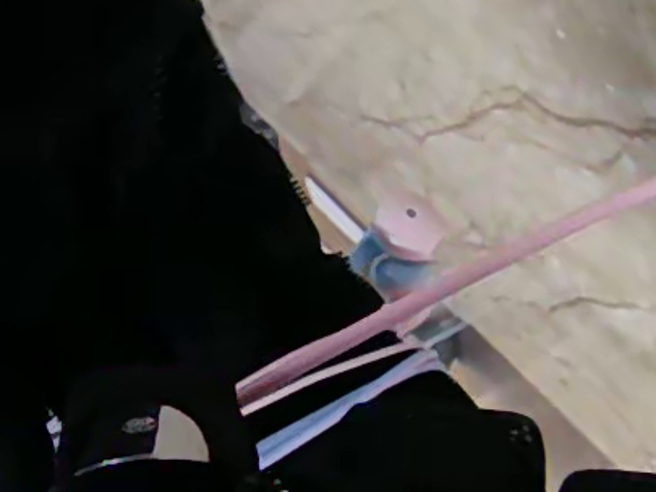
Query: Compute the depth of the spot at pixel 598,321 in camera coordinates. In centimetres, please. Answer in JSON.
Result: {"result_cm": 46.1}
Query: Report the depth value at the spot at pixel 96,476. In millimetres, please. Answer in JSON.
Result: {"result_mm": 76}
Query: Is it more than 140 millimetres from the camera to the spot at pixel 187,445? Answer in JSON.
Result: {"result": false}
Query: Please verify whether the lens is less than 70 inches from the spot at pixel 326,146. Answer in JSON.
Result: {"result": true}
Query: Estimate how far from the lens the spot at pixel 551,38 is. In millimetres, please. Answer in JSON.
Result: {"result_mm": 372}
